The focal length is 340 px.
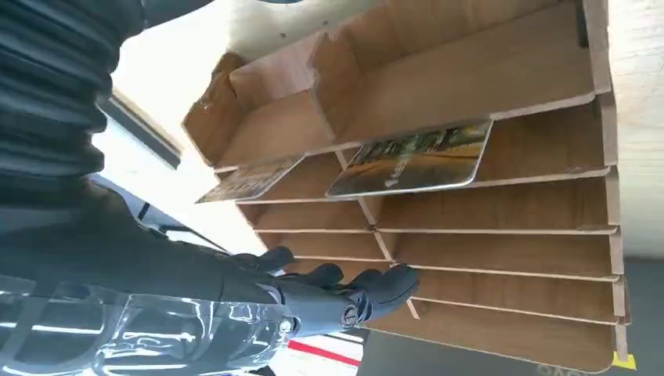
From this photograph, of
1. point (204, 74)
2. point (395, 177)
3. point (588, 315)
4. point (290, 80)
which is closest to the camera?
point (395, 177)

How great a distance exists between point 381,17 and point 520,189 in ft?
0.328

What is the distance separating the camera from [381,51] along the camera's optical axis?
166 millimetres

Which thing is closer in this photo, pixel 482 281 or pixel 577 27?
pixel 577 27

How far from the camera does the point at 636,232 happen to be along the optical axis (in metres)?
0.277

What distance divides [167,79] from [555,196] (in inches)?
11.17

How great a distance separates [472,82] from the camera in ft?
0.416

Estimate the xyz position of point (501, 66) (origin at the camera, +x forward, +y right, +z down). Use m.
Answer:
(0.123, 0.062, -0.045)

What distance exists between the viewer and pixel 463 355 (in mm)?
290

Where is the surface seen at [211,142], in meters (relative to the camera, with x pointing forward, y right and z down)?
(0.212, -0.076, -0.030)

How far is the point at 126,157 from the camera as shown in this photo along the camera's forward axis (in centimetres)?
37.1

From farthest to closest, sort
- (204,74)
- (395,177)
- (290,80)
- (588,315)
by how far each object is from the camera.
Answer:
(204,74) → (290,80) → (588,315) → (395,177)

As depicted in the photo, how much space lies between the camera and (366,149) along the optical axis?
0.465ft

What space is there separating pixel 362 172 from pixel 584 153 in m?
0.076

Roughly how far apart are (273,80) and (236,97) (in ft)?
0.113

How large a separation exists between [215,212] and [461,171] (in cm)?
49.4

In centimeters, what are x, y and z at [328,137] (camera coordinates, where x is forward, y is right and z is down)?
(15.5, -0.2, -2.4)

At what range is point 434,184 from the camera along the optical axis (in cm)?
9.9

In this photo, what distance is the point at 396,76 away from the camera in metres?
0.157

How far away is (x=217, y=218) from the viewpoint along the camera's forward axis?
0.563 meters

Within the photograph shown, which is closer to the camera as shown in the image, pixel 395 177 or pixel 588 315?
pixel 395 177

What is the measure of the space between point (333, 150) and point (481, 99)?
65mm

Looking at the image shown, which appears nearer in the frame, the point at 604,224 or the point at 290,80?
the point at 604,224
